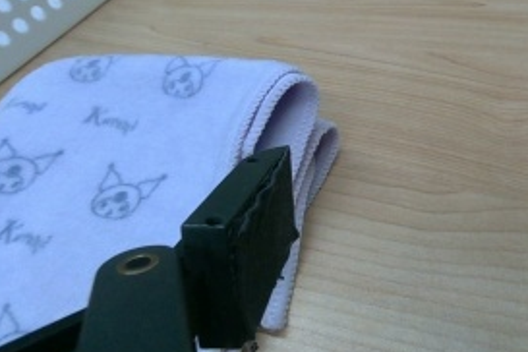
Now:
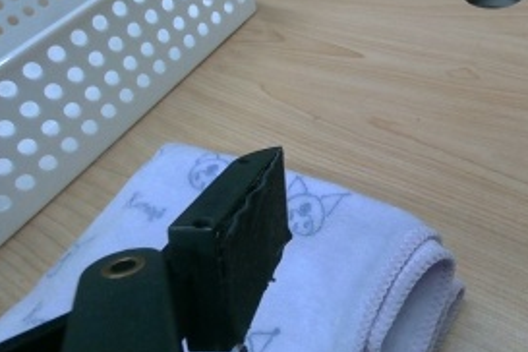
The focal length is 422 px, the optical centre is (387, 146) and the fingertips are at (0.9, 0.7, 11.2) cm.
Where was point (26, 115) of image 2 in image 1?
out of view
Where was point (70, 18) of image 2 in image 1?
out of view
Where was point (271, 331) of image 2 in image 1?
[158, 177]
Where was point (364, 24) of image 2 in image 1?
out of view
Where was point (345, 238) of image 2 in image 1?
[222, 91]
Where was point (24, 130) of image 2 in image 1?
out of view
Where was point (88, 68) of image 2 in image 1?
out of view
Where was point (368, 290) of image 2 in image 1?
[241, 116]
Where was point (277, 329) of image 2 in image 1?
[164, 175]
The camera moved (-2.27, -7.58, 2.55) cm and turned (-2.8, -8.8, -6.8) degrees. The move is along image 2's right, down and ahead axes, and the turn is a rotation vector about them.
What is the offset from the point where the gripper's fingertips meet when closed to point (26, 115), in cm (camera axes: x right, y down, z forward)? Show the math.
In image 1: out of view, so can't triangulate
Depth ≈ 22.6 cm
Right of the camera ≈ -19.6 cm
Down from the camera ≈ -1.7 cm
Offset = (right, down, depth) - fingertips = (-19.6, -1.7, 22.6) - (0.9, 0.7, 11.2) = (-20.5, -2.4, 11.4) cm
Between the fingers? no
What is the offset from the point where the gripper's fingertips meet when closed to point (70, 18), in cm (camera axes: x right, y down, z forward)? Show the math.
In image 1: out of view, so can't triangulate
Depth ≈ 22.9 cm
Right of the camera ≈ -17.4 cm
Down from the camera ≈ -7.0 cm
Offset = (right, down, depth) - fingertips = (-17.4, -7.0, 22.9) - (0.9, 0.7, 11.2) = (-18.3, -7.7, 11.7) cm
Between the fingers? no
